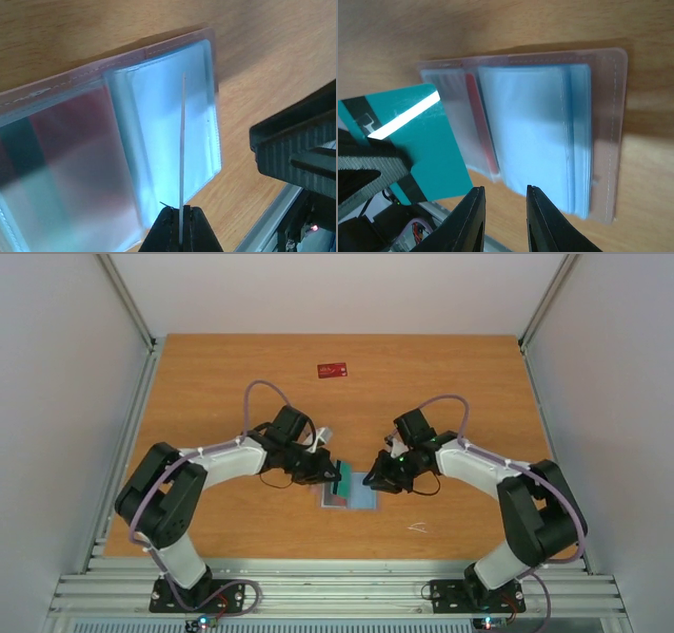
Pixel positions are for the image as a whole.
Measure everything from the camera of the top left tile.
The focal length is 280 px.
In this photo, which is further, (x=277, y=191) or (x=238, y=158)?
(x=277, y=191)

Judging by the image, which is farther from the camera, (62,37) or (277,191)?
(277,191)

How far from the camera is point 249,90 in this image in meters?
0.232

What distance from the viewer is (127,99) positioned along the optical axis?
0.438ft

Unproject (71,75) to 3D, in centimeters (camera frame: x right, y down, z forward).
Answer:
(-4.1, -2.1, 12.1)

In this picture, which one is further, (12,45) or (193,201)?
(193,201)

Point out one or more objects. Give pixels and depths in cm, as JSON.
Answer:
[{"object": "holder", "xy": [161, 117], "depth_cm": 15.0}]

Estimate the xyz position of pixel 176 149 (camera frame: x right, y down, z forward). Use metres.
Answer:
(0.005, 0.014, 0.164)

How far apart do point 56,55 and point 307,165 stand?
122 mm

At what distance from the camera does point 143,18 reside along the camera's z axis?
5.56 inches

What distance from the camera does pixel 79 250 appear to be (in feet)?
0.443

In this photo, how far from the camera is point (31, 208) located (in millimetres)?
115

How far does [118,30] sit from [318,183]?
0.383 feet

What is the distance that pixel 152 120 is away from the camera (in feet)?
0.482

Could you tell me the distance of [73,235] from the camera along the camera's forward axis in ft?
0.429

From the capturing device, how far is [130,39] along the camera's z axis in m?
0.139

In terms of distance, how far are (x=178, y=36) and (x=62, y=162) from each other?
92 millimetres

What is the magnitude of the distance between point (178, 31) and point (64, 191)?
103mm
